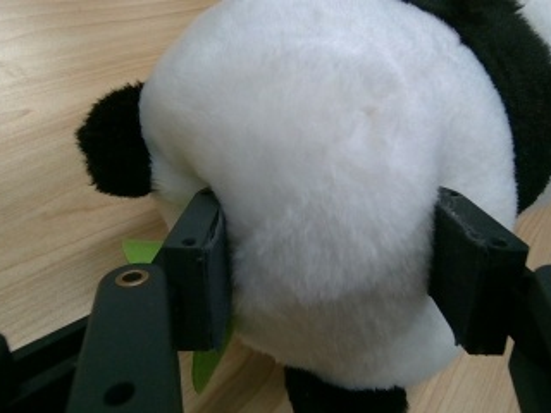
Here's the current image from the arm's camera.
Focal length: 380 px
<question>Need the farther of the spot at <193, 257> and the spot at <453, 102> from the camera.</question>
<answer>spot at <453, 102></answer>
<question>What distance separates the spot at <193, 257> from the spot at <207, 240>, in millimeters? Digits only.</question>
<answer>5</answer>
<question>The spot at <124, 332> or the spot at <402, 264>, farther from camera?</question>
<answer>spot at <402, 264></answer>
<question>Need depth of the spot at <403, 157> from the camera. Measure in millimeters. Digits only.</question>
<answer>79</answer>
